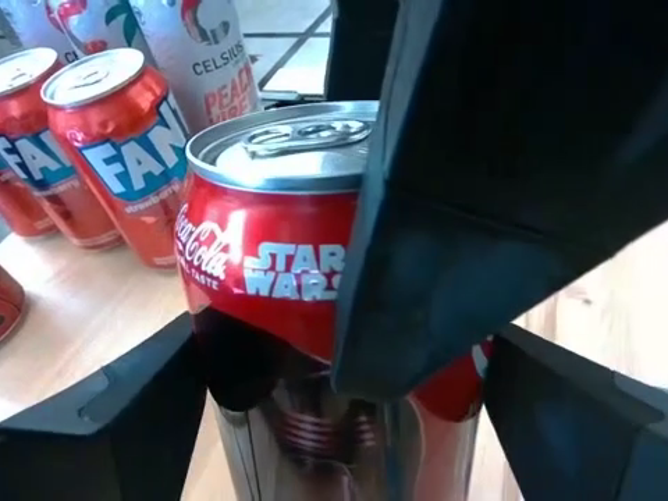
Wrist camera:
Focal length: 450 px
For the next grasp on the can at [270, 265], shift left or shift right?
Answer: left
